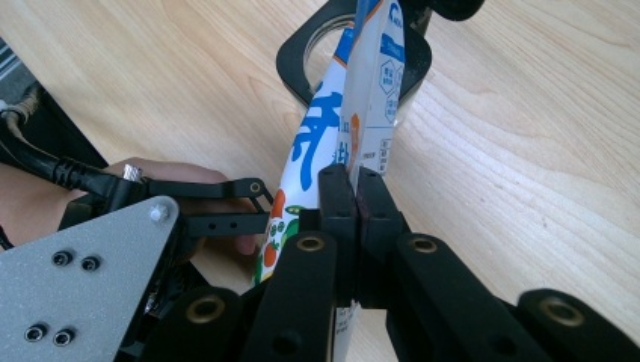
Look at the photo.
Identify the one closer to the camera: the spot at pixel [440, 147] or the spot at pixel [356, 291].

spot at pixel [356, 291]

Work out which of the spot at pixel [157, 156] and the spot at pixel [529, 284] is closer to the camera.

spot at pixel [529, 284]

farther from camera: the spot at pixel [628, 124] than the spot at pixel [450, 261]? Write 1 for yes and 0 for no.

1

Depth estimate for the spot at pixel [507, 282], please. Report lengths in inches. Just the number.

9.4

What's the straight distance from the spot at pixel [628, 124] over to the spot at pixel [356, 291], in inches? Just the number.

11.2

